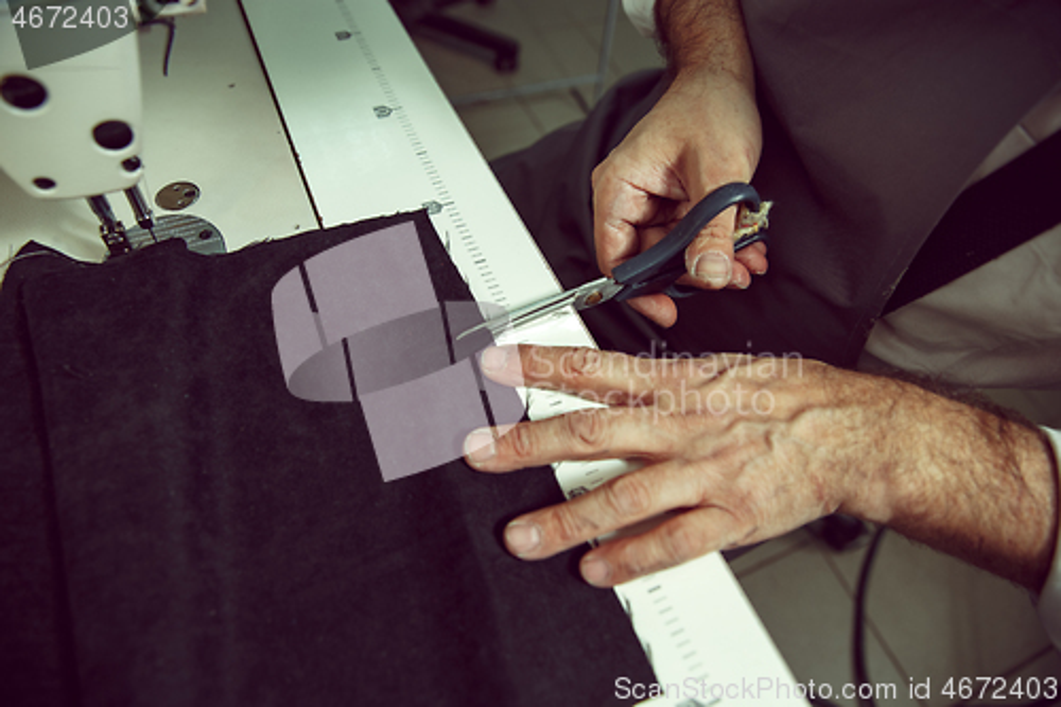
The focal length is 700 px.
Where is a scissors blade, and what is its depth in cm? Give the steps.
Position in the image: (550, 306)
Edges: (457, 336), (620, 285)
Span in the image = √((620 - 457)² + (336 - 285)²) = 171 px
Actual span ≈ 8.7 cm
Depth = focal length × actual span / span in the image = 700 × 8.7 / 171 = 35.6 cm
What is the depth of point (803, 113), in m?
0.398
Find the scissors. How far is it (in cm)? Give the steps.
Position in the image: (648, 262)
Edges: (457, 338), (769, 202)
Span in the image = √((769 - 457)² + (338 - 202)²) = 340 px
Actual span ≈ 17.5 cm
Depth = focal length × actual span / span in the image = 700 × 17.5 / 340 = 36.0 cm
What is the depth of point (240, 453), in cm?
29.3
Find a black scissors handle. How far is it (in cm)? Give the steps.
Position in the image: (675, 245)
Edges: (618, 300), (752, 187)
Span in the image = √((752 - 618)² + (300 - 187)²) = 175 px
Actual span ≈ 8.9 cm
Depth = focal length × actual span / span in the image = 700 × 8.9 / 175 = 35.6 cm
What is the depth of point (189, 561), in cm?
26.3
